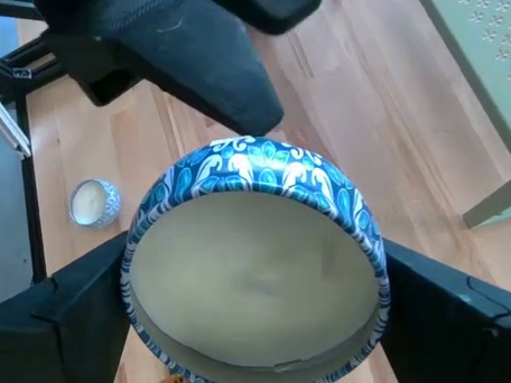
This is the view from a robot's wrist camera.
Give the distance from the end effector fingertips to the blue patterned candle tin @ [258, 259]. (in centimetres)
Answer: 1.5 centimetres
